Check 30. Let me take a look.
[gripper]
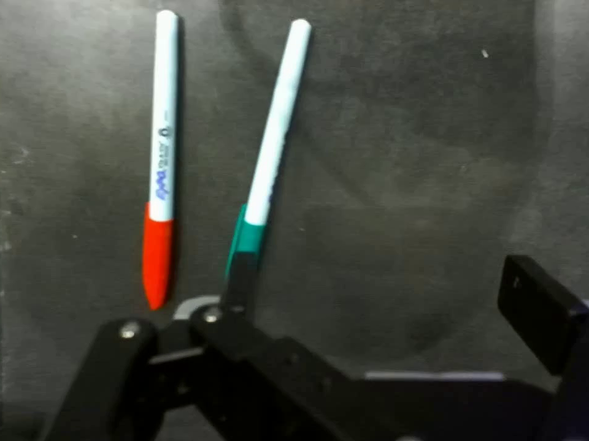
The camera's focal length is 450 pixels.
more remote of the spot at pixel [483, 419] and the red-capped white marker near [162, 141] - The red-capped white marker near [162, 141].
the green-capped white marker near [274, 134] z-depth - 0.197m.
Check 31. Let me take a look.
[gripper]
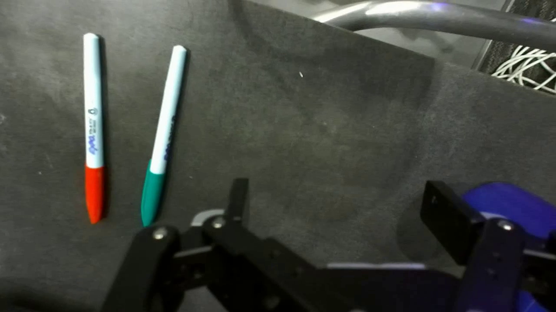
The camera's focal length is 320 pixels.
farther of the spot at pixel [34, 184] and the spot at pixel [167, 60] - The spot at pixel [34, 184].
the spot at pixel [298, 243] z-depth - 0.264m.
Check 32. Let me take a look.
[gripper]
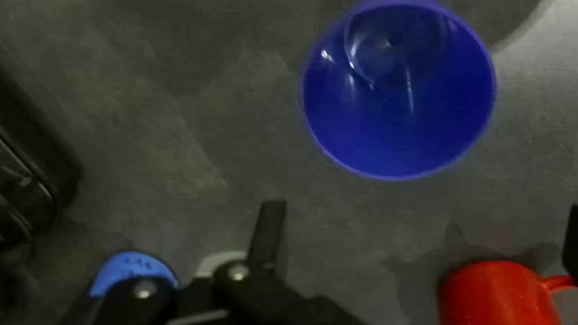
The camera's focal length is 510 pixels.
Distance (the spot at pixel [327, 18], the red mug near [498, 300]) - 0.207m.
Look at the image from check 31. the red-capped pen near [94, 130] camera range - 0.219m.
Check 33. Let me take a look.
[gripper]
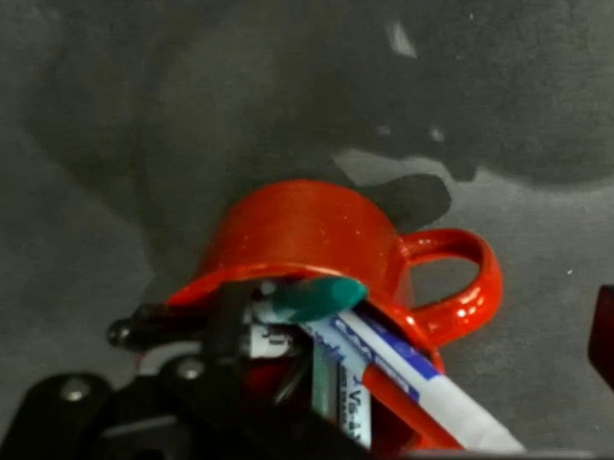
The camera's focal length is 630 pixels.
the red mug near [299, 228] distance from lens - 0.192m.
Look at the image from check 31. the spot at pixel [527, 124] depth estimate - 0.221m.
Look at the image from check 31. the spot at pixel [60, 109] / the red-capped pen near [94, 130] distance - 0.030m.
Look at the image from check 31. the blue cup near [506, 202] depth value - 0.214m.
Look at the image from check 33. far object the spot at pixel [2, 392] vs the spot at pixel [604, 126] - The spot at pixel [2, 392].
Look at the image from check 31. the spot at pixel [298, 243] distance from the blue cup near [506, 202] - 0.151m.
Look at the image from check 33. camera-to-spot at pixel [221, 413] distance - 0.099m.
